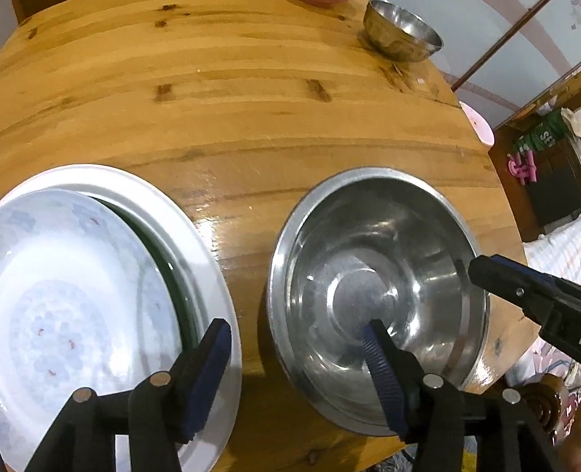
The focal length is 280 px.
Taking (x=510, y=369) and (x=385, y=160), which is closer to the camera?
(x=385, y=160)

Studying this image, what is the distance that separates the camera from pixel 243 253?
0.573ft

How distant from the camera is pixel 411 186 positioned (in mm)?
162

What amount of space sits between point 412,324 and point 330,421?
0.101 metres

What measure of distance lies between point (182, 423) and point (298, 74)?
0.279 meters

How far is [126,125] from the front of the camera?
0.591 feet

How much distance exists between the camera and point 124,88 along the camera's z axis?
19.0 cm

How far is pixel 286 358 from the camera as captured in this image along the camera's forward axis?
0.113 meters

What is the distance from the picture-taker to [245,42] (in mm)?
242

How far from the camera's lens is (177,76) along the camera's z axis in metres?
0.207

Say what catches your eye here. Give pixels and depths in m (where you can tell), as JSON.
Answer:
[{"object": "white patterned plate", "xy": [62, 305], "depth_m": 0.121}, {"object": "white-rimmed plate", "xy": [186, 228], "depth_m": 0.151}, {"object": "round wooden table", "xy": [227, 81], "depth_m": 0.217}, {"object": "bed", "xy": [578, 246]}, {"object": "large steel bowl", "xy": [380, 291], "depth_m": 0.186}, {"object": "small steel bowl", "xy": [400, 31], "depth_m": 0.242}]

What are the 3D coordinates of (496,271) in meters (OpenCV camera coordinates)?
(0.117, 0.018, 0.128)

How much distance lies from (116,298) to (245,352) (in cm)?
8.2

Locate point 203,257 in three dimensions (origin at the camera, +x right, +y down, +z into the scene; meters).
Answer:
(-0.048, 0.011, 0.149)

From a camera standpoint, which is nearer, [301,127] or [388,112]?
[301,127]

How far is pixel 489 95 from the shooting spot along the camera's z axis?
1.134 meters

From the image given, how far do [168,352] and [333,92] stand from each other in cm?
25.3

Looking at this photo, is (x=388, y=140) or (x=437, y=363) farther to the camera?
(x=388, y=140)
